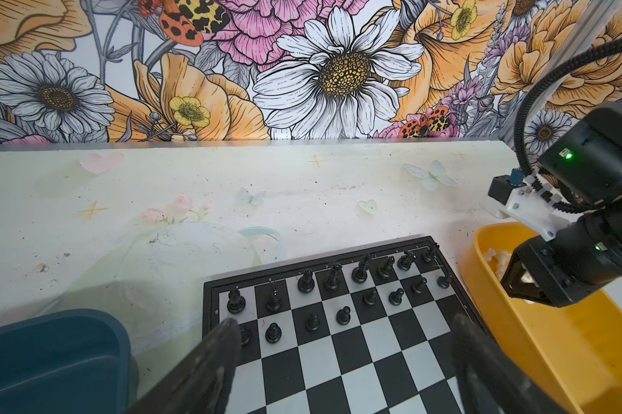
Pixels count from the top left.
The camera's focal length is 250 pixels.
1. Would the board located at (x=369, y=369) remain out ahead of the end effector after it moves 7.6 in forward?
No
2. Relative distance to fingertips: is the yellow plastic tray located at (x=580, y=348) or the blue tray located at (x=63, y=353) closer?
The blue tray
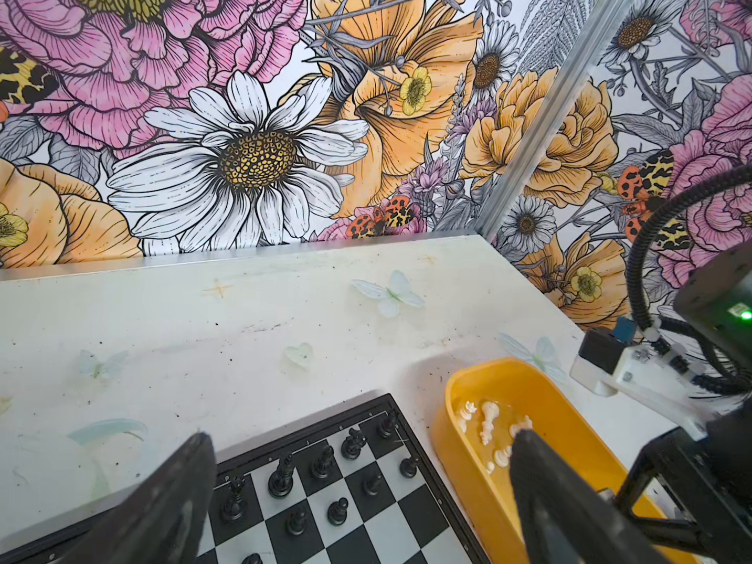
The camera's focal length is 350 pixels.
3. Would the board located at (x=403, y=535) remain out ahead of the end effector after it moves 2 in forward?
Yes
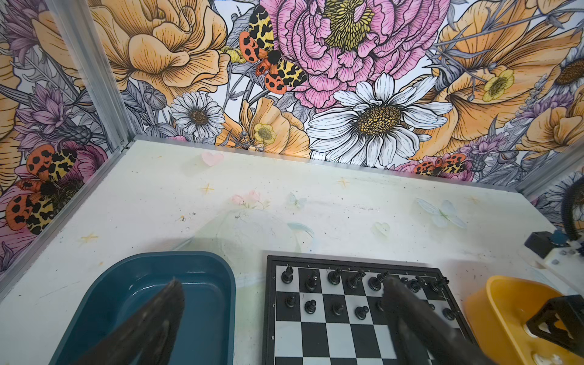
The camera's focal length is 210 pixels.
4. Would the board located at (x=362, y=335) remain out ahead of the end effector after it moves 10 in forward?
No
